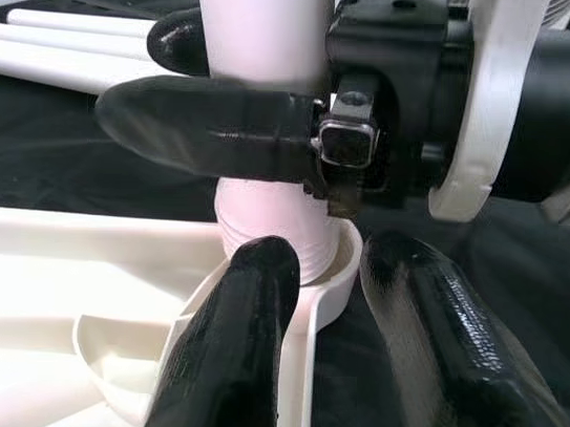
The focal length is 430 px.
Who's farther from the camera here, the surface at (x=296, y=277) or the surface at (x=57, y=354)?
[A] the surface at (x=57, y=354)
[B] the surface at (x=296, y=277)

A

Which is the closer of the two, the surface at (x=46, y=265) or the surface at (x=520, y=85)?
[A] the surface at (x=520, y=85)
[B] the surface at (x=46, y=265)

A

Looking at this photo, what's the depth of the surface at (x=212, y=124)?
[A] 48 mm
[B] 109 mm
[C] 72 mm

B

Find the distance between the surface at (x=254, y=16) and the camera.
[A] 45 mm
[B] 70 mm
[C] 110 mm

C

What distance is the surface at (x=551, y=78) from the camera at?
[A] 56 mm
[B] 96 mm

B

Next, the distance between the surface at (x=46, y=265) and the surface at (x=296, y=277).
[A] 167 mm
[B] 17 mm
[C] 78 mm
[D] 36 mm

A

